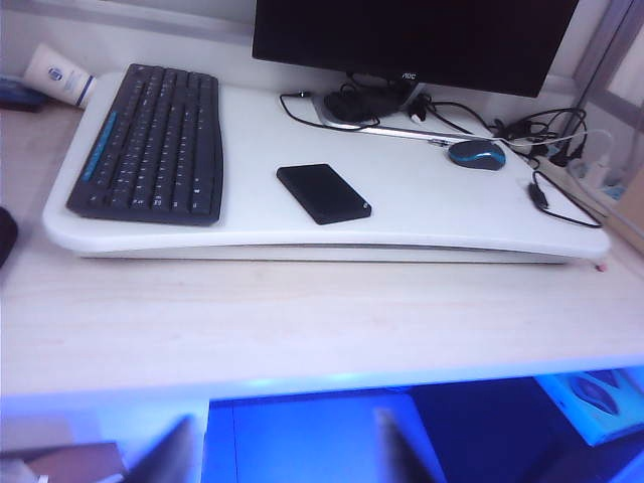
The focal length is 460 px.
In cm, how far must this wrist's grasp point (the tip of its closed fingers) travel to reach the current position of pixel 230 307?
40.6

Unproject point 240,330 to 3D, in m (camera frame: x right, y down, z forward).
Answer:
(-0.092, 0.090, 0.467)

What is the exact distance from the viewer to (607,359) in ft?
1.817

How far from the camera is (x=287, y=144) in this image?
2.289 feet

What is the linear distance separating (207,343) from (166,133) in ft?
0.982

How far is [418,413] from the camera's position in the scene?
4.439ft

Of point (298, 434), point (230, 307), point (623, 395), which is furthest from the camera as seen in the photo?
point (298, 434)

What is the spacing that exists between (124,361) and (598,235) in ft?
2.091

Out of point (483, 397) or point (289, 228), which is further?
point (483, 397)

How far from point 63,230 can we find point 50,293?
2.56 inches

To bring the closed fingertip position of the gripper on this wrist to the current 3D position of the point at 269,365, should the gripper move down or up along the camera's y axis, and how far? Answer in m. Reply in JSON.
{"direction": "down", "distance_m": 0.081}

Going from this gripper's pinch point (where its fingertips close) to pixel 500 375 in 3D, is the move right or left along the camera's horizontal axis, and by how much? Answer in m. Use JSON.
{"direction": "right", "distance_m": 0.199}

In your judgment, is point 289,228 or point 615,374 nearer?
point 289,228

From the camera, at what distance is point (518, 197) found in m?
0.716

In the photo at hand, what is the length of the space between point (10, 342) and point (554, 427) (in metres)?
0.884

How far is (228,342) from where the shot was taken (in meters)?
0.453

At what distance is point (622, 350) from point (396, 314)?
29.0 centimetres

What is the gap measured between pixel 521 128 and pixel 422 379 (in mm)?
743

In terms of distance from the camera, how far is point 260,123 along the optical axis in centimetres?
73.9

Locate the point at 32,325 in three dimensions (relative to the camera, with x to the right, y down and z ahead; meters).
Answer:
(-0.272, 0.076, 0.419)

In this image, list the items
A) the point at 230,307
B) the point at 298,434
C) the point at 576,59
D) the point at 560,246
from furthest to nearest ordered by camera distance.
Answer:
the point at 298,434 → the point at 576,59 → the point at 560,246 → the point at 230,307

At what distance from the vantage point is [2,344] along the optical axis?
0.398 meters

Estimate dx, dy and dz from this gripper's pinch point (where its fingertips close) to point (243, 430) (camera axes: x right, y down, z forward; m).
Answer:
(-0.212, 0.435, 1.061)

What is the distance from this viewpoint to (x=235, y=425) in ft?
3.808

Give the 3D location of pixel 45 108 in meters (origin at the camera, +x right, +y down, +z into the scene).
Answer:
(-0.459, -0.217, 0.740)

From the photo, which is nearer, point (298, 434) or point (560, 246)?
point (560, 246)

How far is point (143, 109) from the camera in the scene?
25.19 inches
